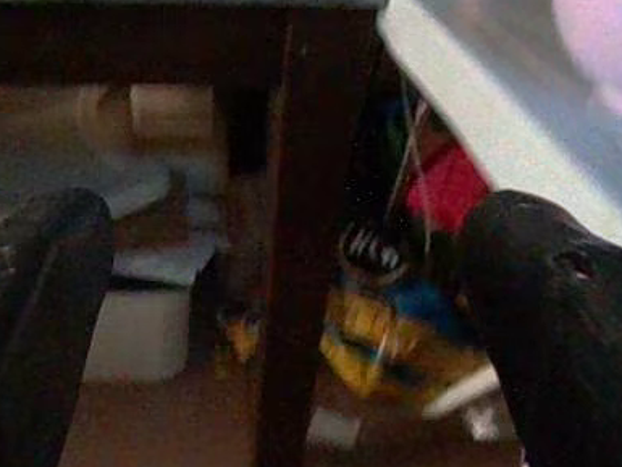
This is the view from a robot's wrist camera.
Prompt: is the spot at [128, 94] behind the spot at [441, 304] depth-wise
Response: yes

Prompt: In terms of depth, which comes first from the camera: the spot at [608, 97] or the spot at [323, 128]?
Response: spot at [608, 97]

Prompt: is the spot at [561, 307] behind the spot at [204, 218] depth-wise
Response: no

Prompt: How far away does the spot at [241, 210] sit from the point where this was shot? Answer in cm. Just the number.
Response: 96.4

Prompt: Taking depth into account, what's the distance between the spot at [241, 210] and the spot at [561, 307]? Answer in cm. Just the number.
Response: 89.7

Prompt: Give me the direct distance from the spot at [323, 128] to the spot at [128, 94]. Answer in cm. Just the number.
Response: 63.5

